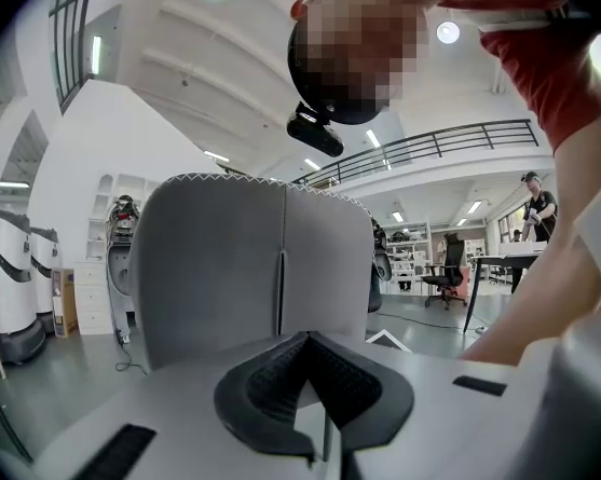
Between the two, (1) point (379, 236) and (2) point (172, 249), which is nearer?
(2) point (172, 249)

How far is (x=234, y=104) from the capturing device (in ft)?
14.084

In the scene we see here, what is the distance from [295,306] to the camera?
17.8 centimetres

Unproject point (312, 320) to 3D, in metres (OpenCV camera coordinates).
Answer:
(0.014, 0.100, 0.187)

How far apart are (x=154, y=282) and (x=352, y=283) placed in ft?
0.762

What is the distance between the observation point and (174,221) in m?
0.135

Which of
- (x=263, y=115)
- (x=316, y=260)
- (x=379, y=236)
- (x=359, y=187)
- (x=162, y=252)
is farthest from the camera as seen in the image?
(x=263, y=115)

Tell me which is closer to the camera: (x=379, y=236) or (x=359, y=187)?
(x=379, y=236)

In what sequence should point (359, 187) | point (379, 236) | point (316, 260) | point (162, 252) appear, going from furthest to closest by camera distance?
point (359, 187)
point (379, 236)
point (316, 260)
point (162, 252)

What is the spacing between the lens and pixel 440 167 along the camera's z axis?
2.657m

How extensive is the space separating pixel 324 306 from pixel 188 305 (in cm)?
15.4

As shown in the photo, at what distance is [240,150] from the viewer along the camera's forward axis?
651.2 cm

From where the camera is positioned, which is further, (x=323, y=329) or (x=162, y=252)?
(x=323, y=329)

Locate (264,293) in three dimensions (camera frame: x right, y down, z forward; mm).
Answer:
(-38, 58, 167)

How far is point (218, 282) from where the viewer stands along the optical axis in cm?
15.1

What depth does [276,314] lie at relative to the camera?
17.1cm

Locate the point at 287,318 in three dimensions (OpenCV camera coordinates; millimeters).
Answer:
(-15, 91, 175)

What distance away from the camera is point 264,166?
697.9 cm

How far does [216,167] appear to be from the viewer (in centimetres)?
273.8

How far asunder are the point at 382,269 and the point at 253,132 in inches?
254.01

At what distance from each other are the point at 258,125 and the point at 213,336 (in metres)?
6.887

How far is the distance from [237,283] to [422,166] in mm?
4130

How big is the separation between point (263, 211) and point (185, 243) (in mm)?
84
